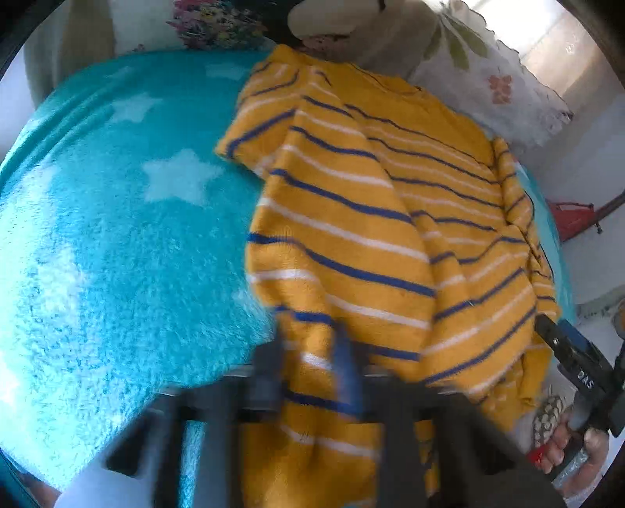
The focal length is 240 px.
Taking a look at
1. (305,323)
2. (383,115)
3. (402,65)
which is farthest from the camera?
(402,65)

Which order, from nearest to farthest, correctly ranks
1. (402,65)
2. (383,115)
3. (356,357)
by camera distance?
(356,357) → (383,115) → (402,65)

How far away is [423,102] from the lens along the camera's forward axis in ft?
0.96

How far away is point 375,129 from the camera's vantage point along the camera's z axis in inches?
8.90

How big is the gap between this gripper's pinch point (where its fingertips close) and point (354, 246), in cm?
5.3

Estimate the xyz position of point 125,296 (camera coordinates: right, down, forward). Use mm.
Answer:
(-107, 19, 108)

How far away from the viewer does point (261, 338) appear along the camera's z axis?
0.415 feet

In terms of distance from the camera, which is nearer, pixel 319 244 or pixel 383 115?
pixel 319 244

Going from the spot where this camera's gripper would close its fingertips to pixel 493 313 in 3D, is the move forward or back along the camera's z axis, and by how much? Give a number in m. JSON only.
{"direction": "forward", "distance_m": 0.034}

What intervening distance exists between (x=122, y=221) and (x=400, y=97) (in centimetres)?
36.9

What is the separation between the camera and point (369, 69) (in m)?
0.34

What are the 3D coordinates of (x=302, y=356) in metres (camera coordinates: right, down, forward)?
(-0.004, 0.044, 0.106)

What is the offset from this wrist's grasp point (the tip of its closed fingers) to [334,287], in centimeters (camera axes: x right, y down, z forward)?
(1.3, -2.1, 0.1)

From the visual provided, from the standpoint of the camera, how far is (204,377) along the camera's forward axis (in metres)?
0.11

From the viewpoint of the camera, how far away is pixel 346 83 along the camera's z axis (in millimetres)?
242

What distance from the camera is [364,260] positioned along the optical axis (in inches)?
5.55

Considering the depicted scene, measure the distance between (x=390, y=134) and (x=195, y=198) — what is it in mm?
214

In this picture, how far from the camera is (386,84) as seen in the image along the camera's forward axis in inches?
10.89

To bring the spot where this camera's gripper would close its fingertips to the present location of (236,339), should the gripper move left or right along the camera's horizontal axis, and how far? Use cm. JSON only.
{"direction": "left", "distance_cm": 4.0}

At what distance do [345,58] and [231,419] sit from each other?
414mm

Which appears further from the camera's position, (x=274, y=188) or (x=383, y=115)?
(x=383, y=115)

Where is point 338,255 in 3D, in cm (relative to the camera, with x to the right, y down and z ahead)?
(1.6, -0.4, 13.8)

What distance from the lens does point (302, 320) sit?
11.4cm

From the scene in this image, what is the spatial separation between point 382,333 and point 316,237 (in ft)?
0.22

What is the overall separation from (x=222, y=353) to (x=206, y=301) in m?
0.03

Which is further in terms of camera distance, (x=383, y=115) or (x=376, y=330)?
(x=383, y=115)

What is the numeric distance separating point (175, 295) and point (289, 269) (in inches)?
2.65
